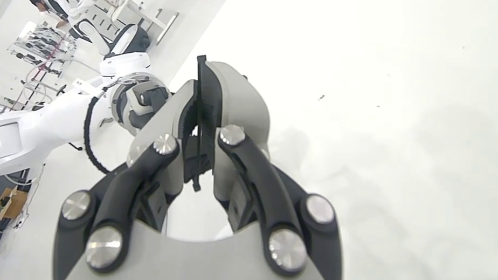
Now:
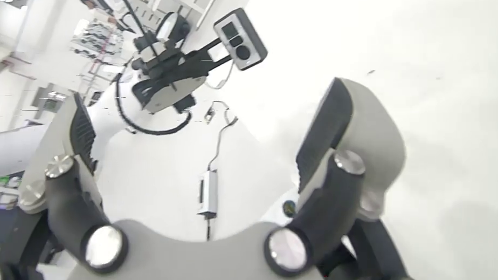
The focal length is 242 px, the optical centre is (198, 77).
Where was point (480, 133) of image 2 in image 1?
[408, 159]
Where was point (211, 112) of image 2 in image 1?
hidden
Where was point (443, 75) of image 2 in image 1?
[378, 105]
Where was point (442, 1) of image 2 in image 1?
[376, 40]
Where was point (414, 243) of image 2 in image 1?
[356, 265]
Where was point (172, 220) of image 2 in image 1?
hidden
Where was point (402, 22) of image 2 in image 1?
[345, 55]
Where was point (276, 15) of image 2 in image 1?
[236, 38]
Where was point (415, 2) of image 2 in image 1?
[355, 39]
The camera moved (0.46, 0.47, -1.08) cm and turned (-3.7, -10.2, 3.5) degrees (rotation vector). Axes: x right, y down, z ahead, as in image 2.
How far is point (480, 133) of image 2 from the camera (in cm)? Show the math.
Match in image 1: (408, 159)
Lens distortion: small
With the camera's turn undone = (408, 159) rotated by (3.7, 10.2, -3.5) degrees = (498, 140)
Disparity in x = 498 - 480 = 18 px
Pixels from centre = 498 - 198 = 300 px
Depth = (focal length * move right - pixels from centre * move ahead) / disparity = (242 * 0.46 - 300 * (-1.08)) / 18 = (111.32 - (-324)) / 18 = 435.32 / 18 = 24.2 cm
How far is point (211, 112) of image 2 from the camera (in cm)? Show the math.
Match in image 1: hidden, so can't triangulate
Depth ~ 200.6 cm
